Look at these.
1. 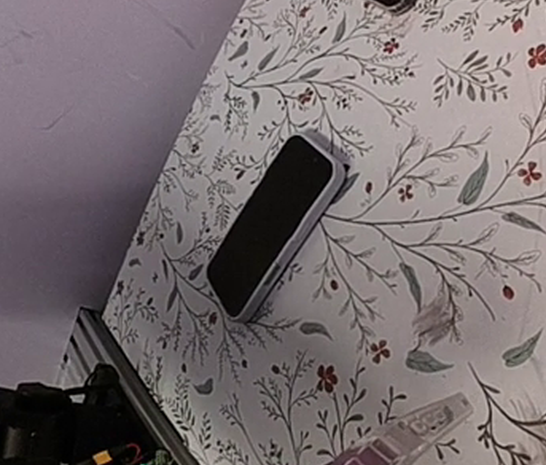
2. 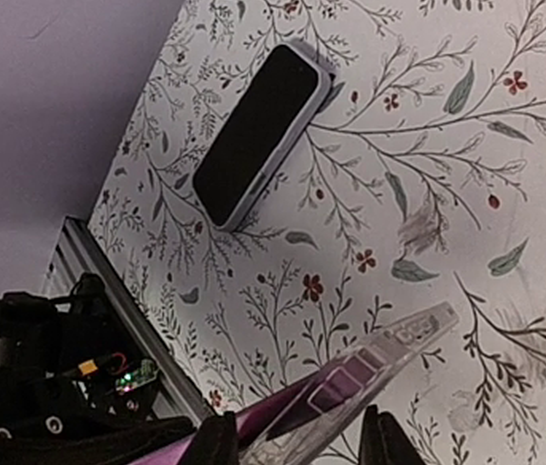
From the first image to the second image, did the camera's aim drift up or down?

Down

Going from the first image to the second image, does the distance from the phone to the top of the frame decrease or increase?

Decrease

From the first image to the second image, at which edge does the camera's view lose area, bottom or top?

Top

